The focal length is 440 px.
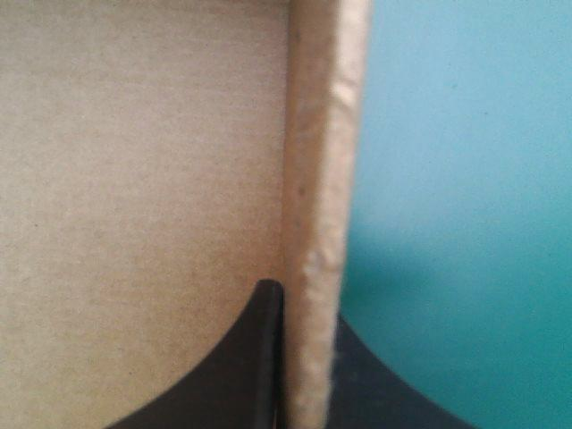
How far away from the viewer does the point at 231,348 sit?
8.3 cm

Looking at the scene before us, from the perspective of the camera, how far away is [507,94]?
0.14 m

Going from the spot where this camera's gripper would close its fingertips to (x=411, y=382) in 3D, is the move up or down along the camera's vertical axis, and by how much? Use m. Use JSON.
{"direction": "down", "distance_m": 0.032}

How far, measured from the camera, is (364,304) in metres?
0.15

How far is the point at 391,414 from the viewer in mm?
63

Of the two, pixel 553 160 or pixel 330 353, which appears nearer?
pixel 330 353

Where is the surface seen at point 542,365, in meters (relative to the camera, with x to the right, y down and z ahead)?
(0.086, 0.058, 0.149)

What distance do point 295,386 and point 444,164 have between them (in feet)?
0.31

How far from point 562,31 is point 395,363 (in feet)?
0.40

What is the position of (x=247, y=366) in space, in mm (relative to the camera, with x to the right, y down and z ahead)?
(-7, 30, 76)

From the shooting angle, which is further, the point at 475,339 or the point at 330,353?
the point at 475,339

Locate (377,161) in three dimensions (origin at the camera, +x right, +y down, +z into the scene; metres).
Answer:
(0.030, -0.011, 0.144)

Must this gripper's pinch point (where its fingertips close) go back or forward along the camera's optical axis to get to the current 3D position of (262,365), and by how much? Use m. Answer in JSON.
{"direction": "back", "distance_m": 0.045}

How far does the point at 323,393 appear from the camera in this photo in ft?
0.22

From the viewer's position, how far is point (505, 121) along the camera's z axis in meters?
0.14

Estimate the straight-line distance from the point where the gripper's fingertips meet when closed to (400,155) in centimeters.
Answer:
6.1

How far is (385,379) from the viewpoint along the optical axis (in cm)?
7.3

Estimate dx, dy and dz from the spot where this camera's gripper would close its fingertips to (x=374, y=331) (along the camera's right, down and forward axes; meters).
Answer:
(0.029, 0.014, 0.028)

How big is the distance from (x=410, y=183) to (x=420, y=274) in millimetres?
31

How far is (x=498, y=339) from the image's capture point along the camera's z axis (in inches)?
5.85

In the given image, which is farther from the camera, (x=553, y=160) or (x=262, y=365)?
(x=553, y=160)

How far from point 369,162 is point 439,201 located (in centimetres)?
2.6

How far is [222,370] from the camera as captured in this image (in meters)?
0.07

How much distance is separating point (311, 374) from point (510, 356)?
10.4 cm

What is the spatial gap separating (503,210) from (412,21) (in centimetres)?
6.8
